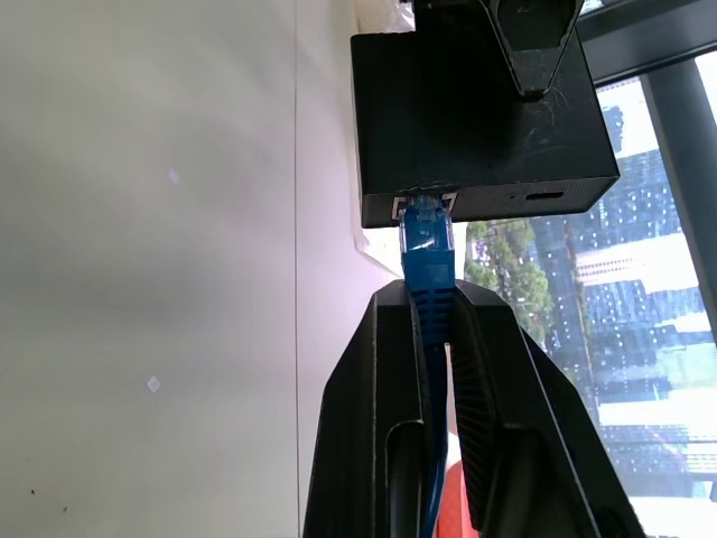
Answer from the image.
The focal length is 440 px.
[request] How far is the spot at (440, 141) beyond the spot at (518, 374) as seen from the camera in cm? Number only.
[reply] 3.3
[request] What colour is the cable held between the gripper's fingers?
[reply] Blue
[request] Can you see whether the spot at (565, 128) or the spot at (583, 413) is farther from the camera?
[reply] spot at (565, 128)
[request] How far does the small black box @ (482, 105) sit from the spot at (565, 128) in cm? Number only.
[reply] 1.9
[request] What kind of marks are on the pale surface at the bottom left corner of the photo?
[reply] Small dark specks
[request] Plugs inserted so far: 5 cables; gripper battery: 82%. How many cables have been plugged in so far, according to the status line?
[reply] So far, 5 cables have been plugged in.
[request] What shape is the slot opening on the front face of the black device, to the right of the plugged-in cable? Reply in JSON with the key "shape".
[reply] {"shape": "elongated rounded slot"}
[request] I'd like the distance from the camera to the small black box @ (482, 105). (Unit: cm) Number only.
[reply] 9.9
